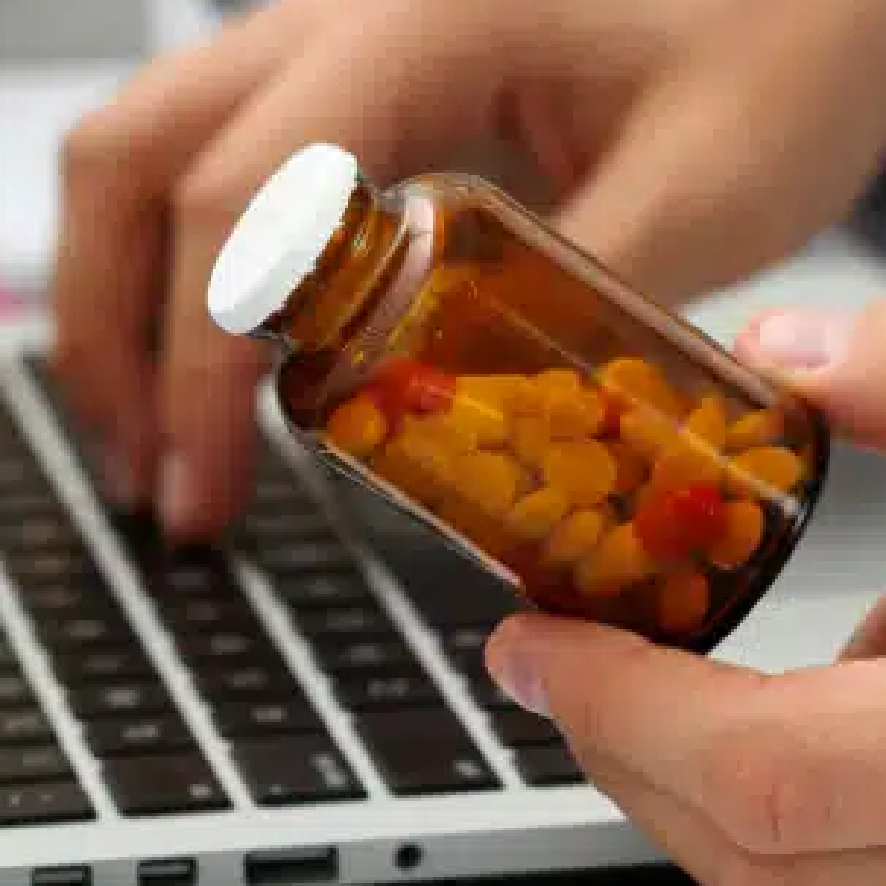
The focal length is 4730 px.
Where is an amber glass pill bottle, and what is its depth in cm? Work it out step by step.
Pixel: (519, 399)
Edges: (244, 217), (782, 562)
Size in the image = sqrt((782 - 244)**2 + (562 - 217)**2) = 639 px
True size ~ 8.5 cm
Distance from the camera = focal length * true size / size in the image = 4730 * 8.5 / 639 = 62.9 cm
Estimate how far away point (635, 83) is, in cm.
80.4
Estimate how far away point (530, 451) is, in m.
0.624
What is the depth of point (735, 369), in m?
0.652
